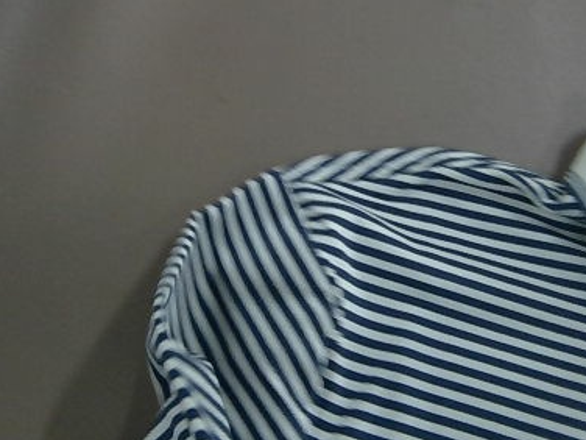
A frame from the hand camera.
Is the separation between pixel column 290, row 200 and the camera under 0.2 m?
No
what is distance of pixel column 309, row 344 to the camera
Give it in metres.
0.244 m
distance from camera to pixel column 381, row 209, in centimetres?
27.8 cm
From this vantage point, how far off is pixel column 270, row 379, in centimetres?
24.0 cm
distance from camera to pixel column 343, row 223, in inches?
10.3 in
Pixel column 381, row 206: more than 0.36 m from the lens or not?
No
